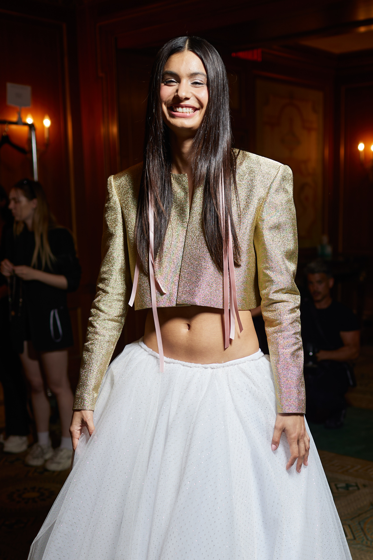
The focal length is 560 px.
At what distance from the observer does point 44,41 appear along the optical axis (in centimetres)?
400

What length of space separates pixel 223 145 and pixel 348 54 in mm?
5576

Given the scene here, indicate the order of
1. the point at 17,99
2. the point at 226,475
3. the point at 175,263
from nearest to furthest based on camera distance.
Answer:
the point at 226,475 < the point at 175,263 < the point at 17,99

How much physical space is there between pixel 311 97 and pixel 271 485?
220 inches

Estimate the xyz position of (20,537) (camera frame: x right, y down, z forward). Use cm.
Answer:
(-69, 107, 232)

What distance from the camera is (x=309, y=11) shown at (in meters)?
2.73

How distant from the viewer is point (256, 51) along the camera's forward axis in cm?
442

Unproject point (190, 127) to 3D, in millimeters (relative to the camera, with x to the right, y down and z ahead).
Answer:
(10, -362, 1329)

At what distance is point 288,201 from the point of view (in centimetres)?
134

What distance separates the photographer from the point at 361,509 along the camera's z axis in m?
2.51

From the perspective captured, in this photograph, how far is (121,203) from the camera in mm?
1484

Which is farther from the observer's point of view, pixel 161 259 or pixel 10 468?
pixel 10 468

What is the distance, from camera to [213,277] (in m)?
1.33

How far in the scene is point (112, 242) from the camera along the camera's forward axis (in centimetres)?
148

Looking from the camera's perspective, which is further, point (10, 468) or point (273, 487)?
point (10, 468)

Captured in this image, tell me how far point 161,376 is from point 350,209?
216 inches

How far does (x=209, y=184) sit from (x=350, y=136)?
5491 millimetres

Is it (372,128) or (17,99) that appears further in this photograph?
(372,128)

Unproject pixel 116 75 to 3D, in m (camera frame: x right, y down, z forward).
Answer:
(-0.48, -1.38, 3.78)

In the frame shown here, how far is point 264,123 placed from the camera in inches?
215

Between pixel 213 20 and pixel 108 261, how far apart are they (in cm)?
214

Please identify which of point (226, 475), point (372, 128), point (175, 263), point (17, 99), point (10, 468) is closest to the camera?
point (226, 475)

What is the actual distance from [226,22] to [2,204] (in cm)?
165
